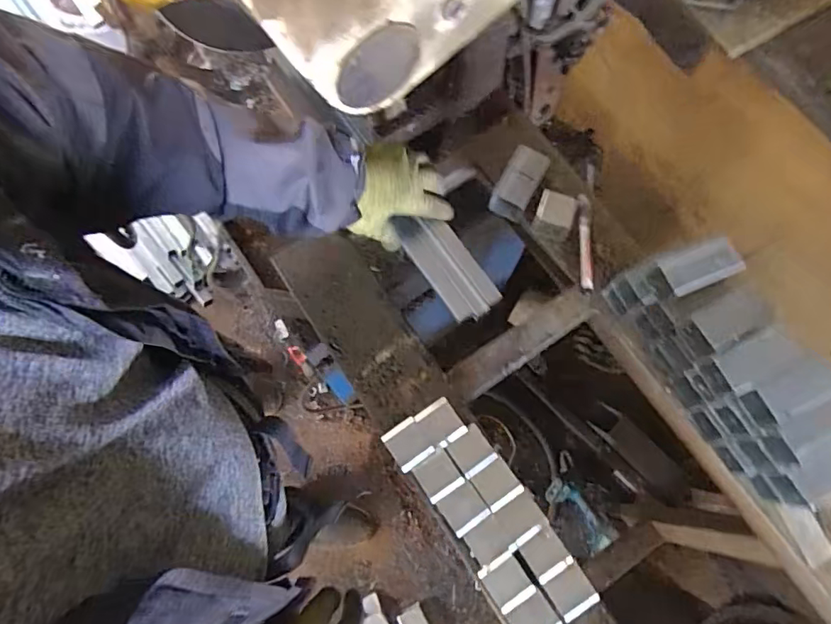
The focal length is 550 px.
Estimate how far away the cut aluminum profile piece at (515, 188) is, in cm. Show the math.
Edge pixels: (536, 150), (500, 216)
Real span ≈ 9.5 cm
Span in pixels = √((536 − 500)² + (216 − 150)²) = 75 px
Distance from the camera = focal length × real span ÷ span in pixels = 550 × 9.5 ÷ 75 = 69.7 cm
